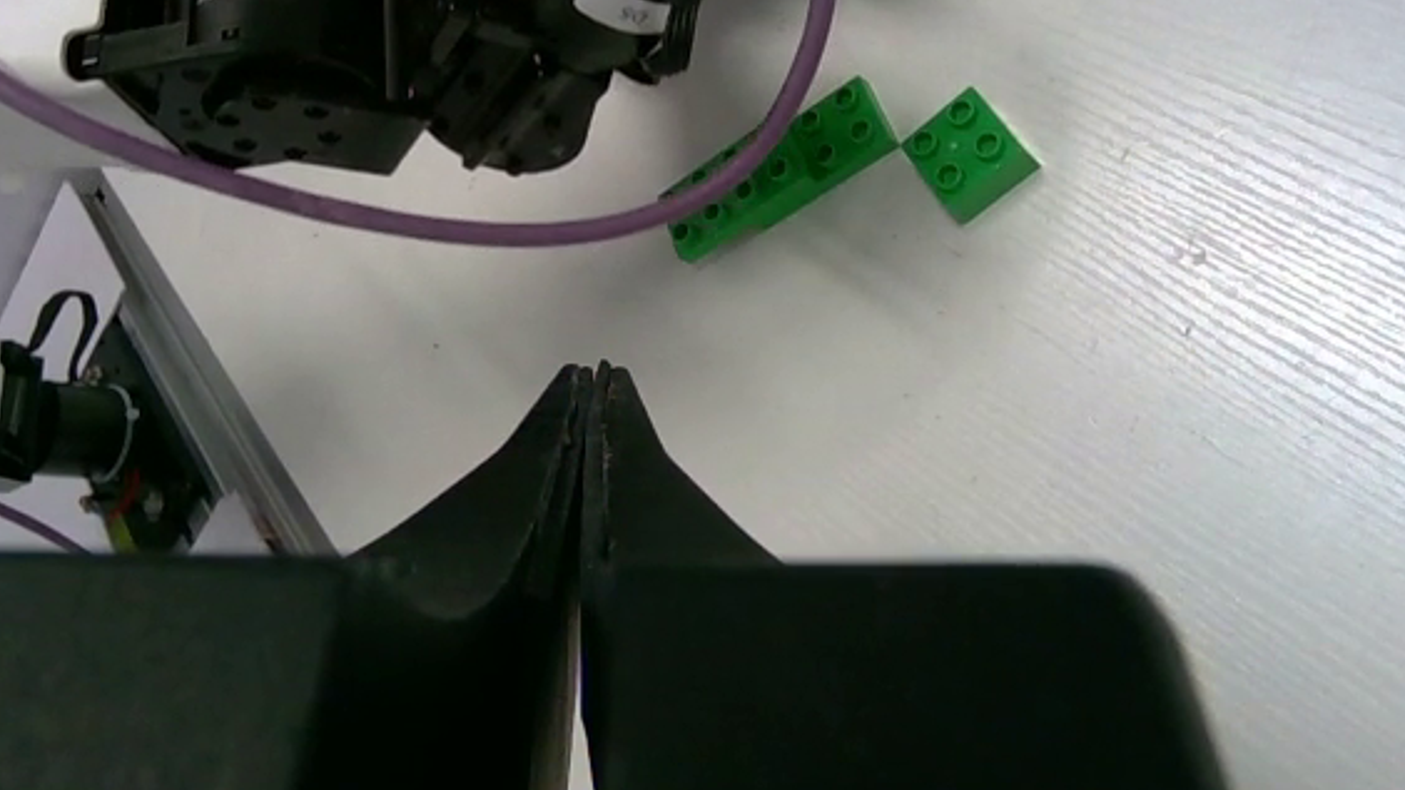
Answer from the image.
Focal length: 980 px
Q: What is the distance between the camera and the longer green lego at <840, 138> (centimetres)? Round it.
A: Close to 37 cm.
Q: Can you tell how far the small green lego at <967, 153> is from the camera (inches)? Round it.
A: Looks like 13 in.
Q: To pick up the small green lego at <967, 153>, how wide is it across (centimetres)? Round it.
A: About 3 cm.
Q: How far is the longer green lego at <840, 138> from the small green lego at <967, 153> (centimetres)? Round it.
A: About 5 cm.
